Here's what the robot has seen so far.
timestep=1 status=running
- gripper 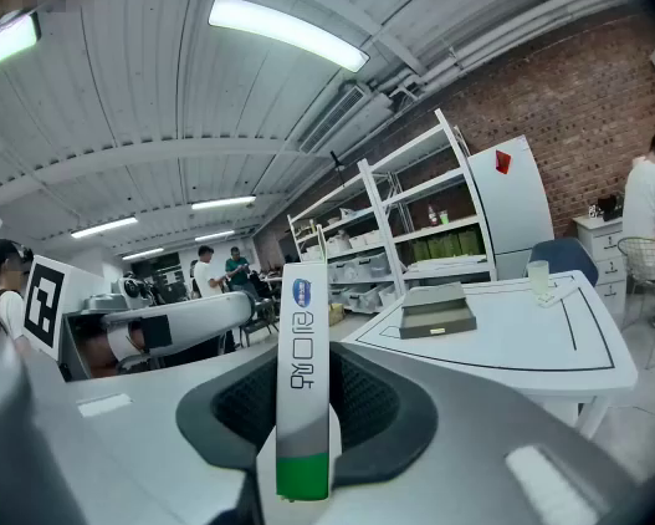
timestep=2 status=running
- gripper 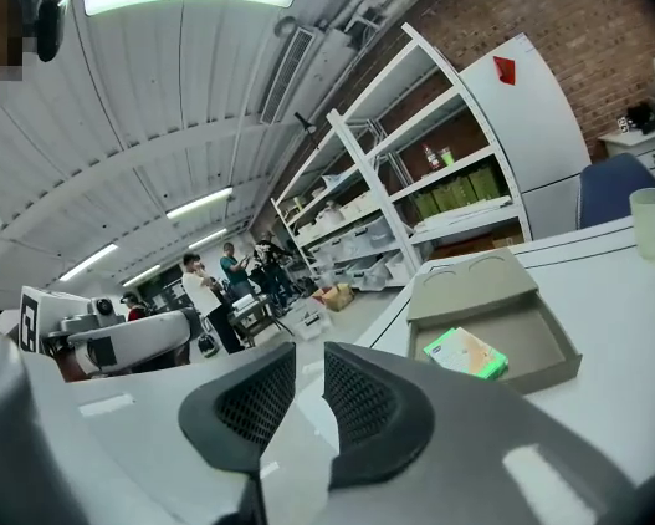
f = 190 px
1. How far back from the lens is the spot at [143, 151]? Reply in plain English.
Relative to the camera, the spot at [143, 151] sits at a depth of 1.26 m.
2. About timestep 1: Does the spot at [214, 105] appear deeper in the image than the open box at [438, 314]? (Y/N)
Y
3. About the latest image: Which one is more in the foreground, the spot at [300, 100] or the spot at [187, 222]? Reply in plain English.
Comparing the spot at [300, 100] and the spot at [187, 222], the smaller distance from the camera belongs to the spot at [300, 100].
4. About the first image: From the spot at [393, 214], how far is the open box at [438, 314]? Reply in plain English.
The spot at [393, 214] and the open box at [438, 314] are 2.18 m apart.
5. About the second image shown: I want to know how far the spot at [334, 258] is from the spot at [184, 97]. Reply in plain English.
As the crow flies, the spot at [334, 258] to the spot at [184, 97] is 2.56 m.
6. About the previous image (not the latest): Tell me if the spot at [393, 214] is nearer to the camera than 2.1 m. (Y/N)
N
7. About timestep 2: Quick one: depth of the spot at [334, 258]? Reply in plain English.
Measured from the camera, the spot at [334, 258] is 2.53 m away.
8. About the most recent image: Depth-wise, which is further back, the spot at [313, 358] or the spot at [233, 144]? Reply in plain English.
Between the spot at [233, 144] and the spot at [313, 358], the one that lies farther from the camera is the spot at [233, 144].
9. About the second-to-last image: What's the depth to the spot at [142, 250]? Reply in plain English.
The distance between the lens and the spot at [142, 250] is 3.90 m.
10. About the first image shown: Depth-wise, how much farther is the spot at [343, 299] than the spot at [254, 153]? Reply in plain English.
The front-to-back separation from the spot at [254, 153] back to the spot at [343, 299] is 0.67 m.
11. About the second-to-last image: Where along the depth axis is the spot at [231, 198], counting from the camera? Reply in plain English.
The scene depth at the spot at [231, 198] is 3.21 m.
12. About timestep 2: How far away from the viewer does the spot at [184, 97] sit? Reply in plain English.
Relative to the camera, the spot at [184, 97] sits at a depth of 1.13 m.
